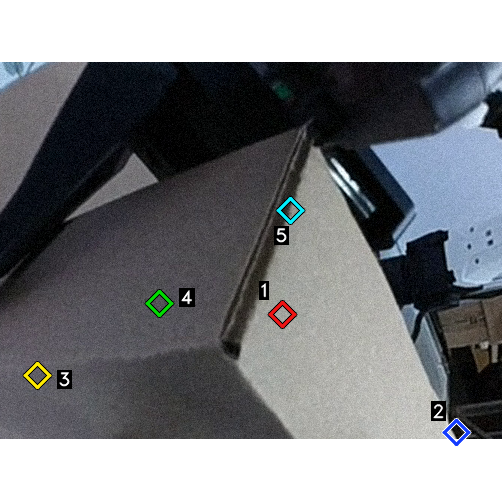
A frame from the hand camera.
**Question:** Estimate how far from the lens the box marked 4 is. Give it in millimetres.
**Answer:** 80 millimeters

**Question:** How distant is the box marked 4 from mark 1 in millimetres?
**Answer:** 19 millimeters

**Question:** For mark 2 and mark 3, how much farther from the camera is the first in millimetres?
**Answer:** 3267 millimeters

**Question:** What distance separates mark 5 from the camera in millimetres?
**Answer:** 85 millimeters

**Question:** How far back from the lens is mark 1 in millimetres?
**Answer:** 78 millimeters

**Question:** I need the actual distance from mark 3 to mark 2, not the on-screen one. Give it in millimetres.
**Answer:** 3840 millimeters

